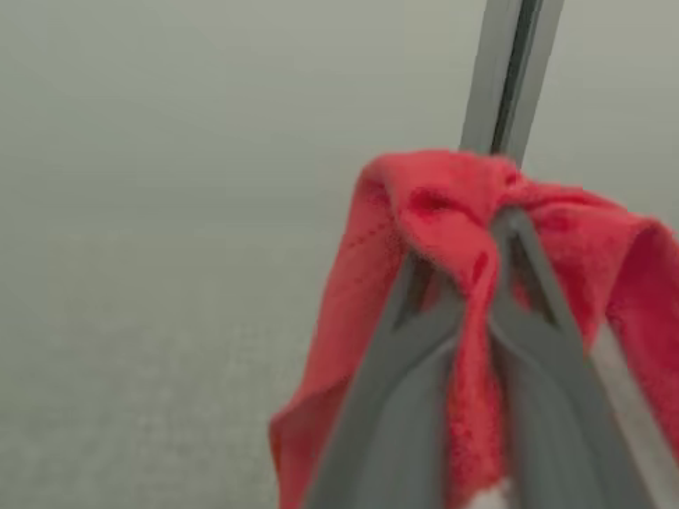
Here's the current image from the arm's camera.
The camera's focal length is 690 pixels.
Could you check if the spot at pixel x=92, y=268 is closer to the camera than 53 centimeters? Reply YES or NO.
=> YES.
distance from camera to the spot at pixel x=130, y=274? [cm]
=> ~33.7 centimeters.
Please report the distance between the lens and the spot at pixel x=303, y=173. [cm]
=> ~64.8 centimeters.
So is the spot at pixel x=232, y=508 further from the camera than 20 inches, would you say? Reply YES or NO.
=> NO.
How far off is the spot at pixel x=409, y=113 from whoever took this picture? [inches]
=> ~23.9 inches.
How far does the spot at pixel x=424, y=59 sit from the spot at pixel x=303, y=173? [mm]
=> ~157 millimeters.
